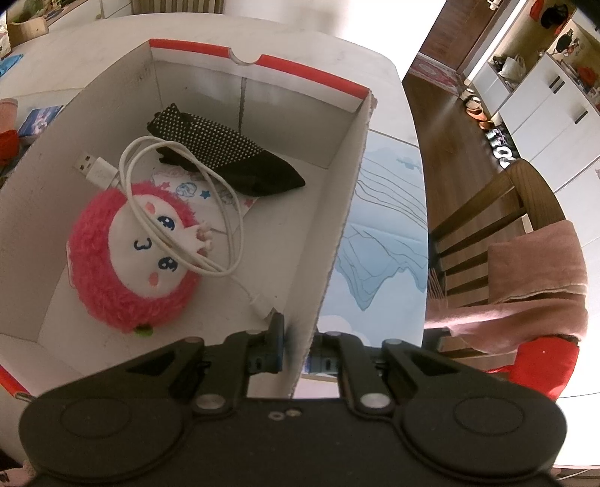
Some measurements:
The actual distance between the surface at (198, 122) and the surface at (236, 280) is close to 131 mm.
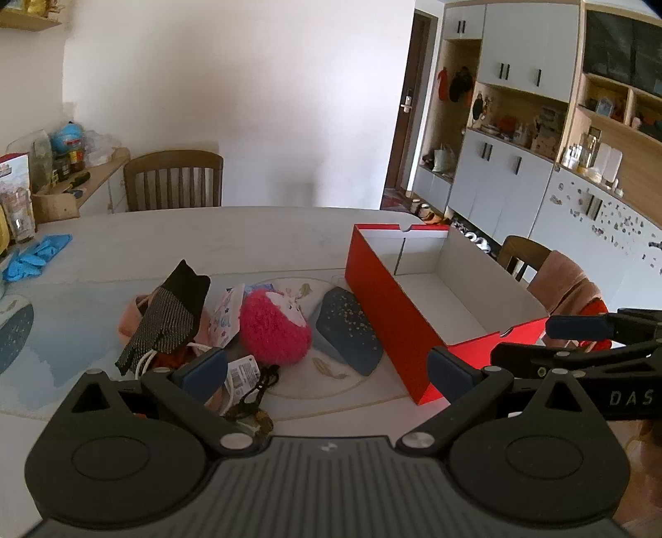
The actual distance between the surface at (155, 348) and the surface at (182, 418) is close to 270 mm.
